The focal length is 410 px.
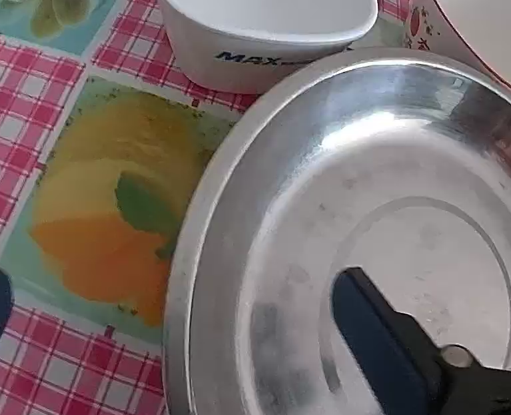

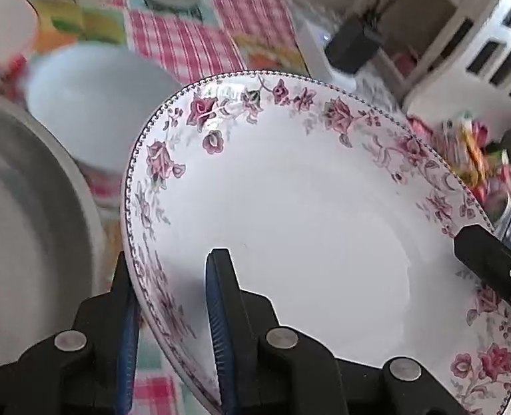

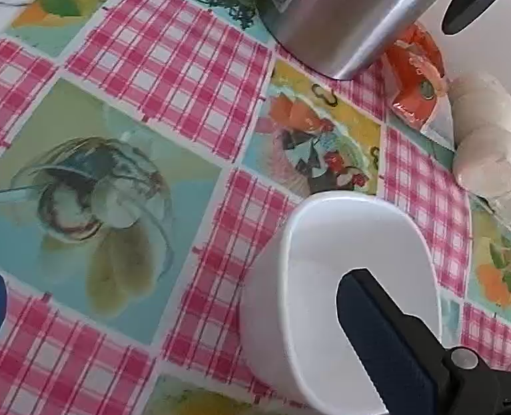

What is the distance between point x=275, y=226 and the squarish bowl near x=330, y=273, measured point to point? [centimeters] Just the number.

4.7

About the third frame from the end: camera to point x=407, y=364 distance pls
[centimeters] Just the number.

7.8

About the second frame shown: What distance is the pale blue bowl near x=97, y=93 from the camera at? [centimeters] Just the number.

27.0

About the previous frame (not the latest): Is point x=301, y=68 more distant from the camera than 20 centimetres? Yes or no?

Yes

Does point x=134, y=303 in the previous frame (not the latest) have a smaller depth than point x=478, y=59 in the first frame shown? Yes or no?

Yes

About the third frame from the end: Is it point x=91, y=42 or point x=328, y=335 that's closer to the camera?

point x=328, y=335

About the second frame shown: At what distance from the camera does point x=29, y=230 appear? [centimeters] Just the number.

18.4

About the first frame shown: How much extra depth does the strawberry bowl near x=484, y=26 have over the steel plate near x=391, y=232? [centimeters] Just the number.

6.3

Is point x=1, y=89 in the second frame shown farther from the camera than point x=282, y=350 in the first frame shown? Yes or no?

Yes

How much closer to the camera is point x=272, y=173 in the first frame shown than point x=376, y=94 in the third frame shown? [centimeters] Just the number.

21.3

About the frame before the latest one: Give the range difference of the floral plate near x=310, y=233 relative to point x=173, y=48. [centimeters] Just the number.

-20.3

